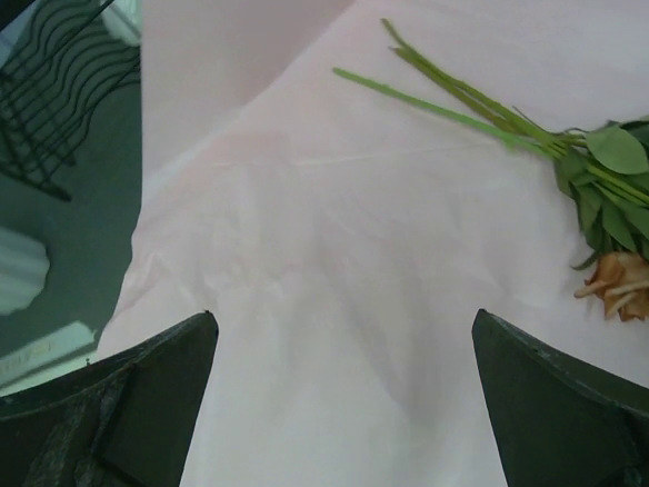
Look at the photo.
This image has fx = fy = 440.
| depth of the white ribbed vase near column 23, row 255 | 42.3 cm |
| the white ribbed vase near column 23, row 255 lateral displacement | left 32.2 cm |
